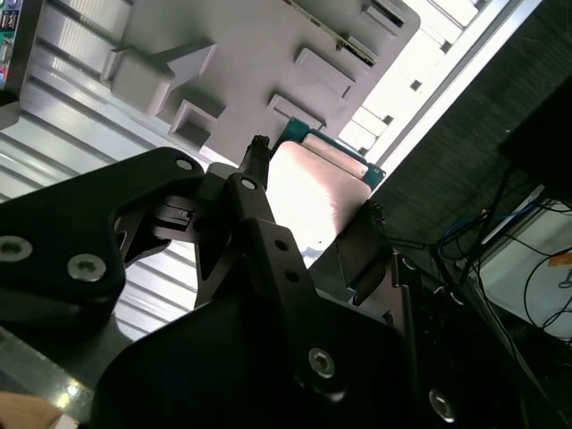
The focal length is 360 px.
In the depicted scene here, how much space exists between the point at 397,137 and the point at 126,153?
0.943 ft

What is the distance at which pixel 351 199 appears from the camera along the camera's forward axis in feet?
0.478

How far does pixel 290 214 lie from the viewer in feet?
0.492

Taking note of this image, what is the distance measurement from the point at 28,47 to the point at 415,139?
0.374 metres

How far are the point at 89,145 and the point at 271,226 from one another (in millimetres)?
365

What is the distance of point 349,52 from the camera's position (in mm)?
295

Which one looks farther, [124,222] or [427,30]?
[427,30]

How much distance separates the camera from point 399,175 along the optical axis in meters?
1.284

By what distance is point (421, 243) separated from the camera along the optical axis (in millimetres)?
1347

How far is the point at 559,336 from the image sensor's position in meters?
1.468

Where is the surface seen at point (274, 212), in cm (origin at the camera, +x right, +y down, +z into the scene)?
(-0.4, 0.0, 14.5)

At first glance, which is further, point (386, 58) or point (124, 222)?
point (386, 58)

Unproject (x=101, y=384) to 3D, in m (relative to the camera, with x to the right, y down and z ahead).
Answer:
(-0.028, 0.026, 0.054)

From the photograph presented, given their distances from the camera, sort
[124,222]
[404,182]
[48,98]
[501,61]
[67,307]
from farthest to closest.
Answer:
1. [404,182]
2. [501,61]
3. [48,98]
4. [124,222]
5. [67,307]

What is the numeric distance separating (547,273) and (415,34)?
136.8cm

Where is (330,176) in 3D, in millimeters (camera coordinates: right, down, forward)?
(18, -14, 139)

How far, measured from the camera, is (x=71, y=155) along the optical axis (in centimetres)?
38.8

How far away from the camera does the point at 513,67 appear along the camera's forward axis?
1.074 metres

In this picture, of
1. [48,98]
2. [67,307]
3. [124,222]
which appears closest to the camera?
[67,307]

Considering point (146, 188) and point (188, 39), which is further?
point (188, 39)

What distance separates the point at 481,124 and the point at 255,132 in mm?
1085

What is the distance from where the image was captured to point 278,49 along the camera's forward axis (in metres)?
0.318
